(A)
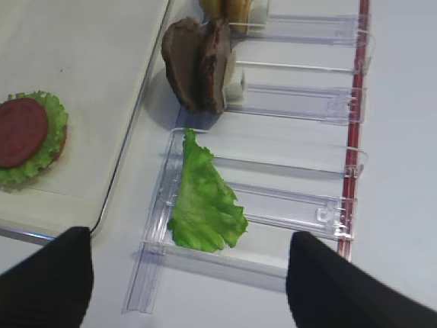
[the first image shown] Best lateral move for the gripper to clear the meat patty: right.
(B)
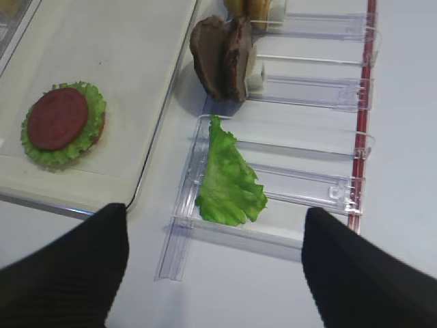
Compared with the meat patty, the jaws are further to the right in the image.
